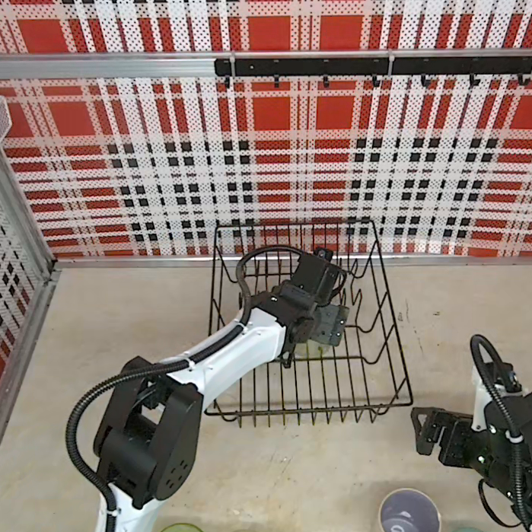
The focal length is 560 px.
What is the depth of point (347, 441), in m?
0.955
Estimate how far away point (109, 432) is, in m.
0.579
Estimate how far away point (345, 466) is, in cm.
93.5
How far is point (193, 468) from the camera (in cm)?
60.9
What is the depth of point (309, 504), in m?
0.893
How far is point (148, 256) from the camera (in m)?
1.288
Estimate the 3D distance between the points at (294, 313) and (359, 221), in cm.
56.2
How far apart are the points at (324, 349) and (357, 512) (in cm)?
29.8
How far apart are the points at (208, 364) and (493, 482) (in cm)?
37.0
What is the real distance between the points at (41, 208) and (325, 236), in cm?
59.8
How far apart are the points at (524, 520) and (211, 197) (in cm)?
84.6
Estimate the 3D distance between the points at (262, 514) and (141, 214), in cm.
67.6
